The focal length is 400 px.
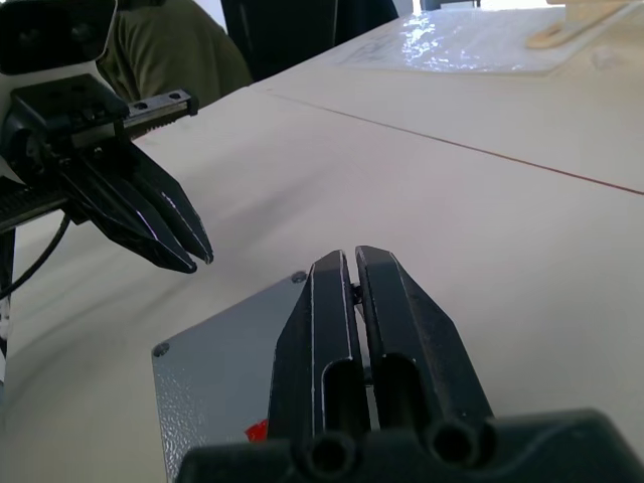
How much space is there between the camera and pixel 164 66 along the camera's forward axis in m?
0.85

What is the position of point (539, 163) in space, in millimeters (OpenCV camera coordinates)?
(150, -53, 267)

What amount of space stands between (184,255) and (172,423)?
5.5cm

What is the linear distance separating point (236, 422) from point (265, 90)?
0.55m

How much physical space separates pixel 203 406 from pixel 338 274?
7.4 centimetres

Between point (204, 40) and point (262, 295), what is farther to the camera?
point (204, 40)

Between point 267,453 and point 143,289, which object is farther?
point 143,289

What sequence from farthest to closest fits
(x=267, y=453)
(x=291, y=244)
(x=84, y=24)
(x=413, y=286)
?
(x=291, y=244) > (x=84, y=24) > (x=413, y=286) > (x=267, y=453)

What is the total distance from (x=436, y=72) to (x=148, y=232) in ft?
1.37

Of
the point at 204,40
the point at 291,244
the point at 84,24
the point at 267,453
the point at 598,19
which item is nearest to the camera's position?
the point at 267,453

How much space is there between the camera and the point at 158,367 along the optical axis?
0.15 meters

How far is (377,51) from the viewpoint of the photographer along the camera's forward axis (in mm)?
588

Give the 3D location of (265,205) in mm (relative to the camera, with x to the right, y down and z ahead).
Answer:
(-45, -28, 312)

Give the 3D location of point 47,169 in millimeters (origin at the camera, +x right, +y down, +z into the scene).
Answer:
(-110, -29, 155)

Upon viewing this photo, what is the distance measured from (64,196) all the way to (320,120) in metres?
0.32

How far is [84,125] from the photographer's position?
5.92 inches

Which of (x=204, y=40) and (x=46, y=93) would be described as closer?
(x=46, y=93)

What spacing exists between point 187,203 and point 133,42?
0.87m

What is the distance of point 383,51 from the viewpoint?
580 millimetres

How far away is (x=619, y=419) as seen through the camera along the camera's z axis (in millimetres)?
139

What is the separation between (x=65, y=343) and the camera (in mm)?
260

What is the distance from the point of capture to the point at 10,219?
145 mm

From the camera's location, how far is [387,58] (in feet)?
1.80
